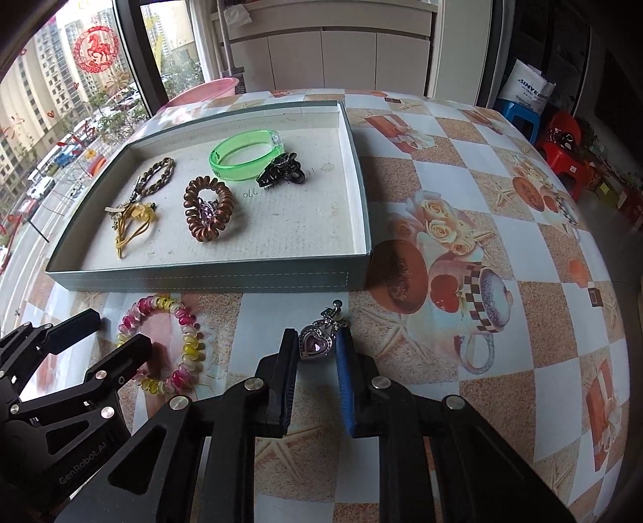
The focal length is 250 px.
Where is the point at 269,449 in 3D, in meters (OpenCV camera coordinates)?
(-0.023, 0.088, 0.101)

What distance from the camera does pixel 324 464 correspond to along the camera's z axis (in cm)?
9.6

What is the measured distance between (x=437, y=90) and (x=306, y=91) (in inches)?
42.74

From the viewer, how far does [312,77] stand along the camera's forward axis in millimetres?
1066

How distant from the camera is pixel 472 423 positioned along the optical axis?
51mm

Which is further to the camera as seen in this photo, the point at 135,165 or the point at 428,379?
the point at 135,165

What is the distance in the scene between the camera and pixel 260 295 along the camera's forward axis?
145mm

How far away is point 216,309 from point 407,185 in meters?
0.176

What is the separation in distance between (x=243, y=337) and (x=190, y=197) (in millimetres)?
111

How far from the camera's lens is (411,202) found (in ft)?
0.586

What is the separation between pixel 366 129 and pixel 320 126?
0.054 m

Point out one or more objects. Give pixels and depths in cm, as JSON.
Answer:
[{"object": "table", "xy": [502, 402], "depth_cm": 9.9}, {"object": "tray", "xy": [209, 279], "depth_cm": 13.0}, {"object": "heart pendant", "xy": [317, 343], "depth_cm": 12.6}]

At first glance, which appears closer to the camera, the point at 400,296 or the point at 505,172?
the point at 400,296

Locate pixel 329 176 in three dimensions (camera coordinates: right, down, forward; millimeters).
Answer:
(12, -82, 195)

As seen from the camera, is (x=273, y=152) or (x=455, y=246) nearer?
(x=455, y=246)

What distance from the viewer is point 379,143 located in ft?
0.742

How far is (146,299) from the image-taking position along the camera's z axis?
0.143 m

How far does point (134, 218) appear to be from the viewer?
0.182 meters
